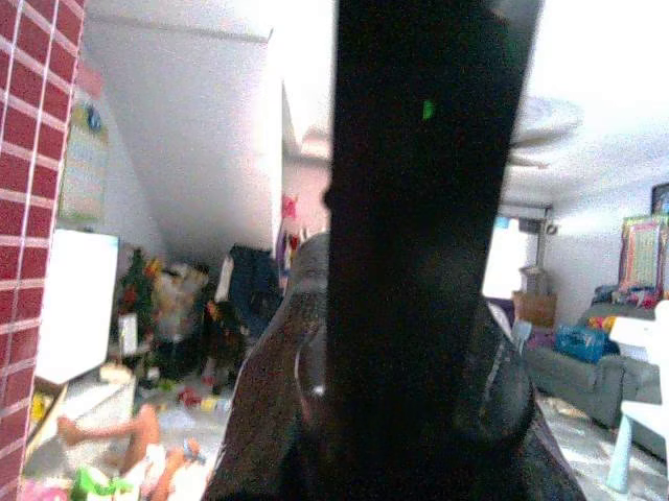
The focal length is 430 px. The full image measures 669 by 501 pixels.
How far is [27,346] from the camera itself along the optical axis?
51.9cm

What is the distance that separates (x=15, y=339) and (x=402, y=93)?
60.7 cm

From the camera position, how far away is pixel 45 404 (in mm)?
936

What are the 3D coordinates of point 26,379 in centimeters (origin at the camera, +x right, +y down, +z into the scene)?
(-38.8, 16.4, 52.7)

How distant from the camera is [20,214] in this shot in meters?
0.478

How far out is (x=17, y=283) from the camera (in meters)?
0.490

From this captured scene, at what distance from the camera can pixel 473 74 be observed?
0.047 metres

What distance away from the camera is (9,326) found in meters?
0.488

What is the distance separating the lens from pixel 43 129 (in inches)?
19.30

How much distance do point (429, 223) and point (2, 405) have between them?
0.624 m

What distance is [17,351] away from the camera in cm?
50.4

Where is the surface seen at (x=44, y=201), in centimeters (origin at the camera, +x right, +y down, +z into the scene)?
(-35.5, -5.7, 51.1)

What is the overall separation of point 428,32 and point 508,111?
1.3cm

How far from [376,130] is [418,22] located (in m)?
0.012

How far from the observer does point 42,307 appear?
1.767ft

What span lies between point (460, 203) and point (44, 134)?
0.581 meters

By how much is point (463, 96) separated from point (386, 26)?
11 millimetres

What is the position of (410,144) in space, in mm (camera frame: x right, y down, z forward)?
(9, -12, 50)
